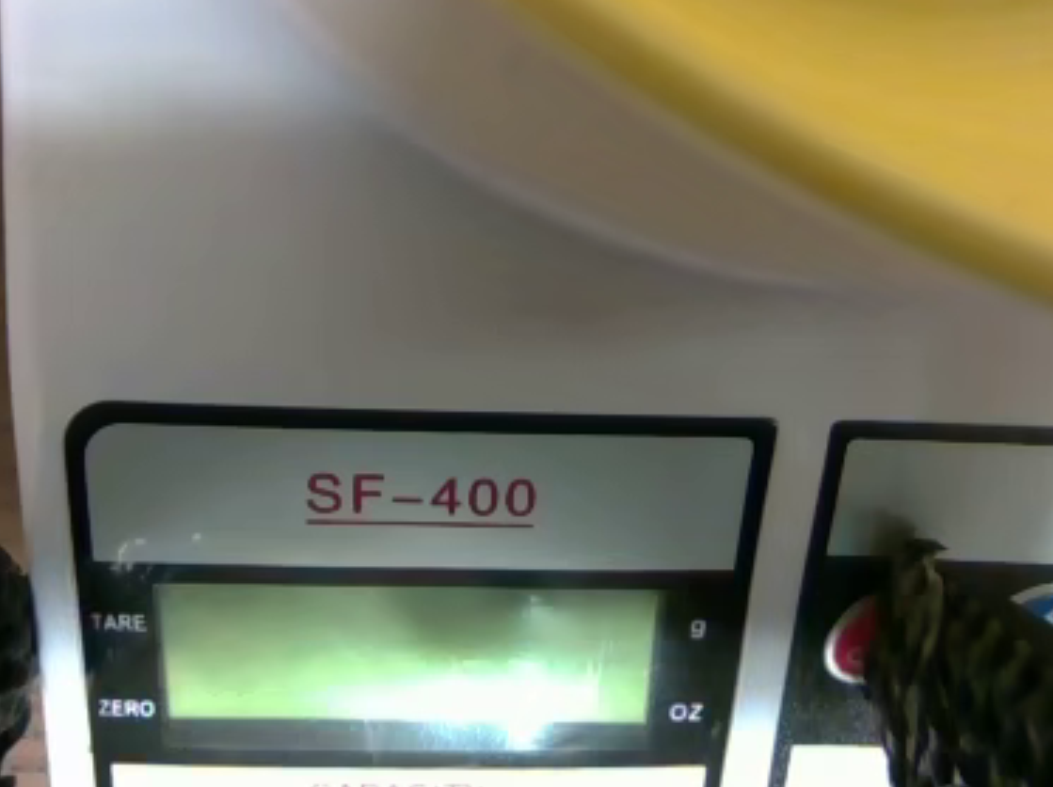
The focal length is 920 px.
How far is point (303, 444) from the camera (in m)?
0.087
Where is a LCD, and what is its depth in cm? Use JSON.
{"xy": [441, 655], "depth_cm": 9.5}
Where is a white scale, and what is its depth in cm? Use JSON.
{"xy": [422, 585], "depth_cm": 9.2}
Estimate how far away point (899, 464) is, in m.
0.090
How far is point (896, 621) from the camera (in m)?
0.096
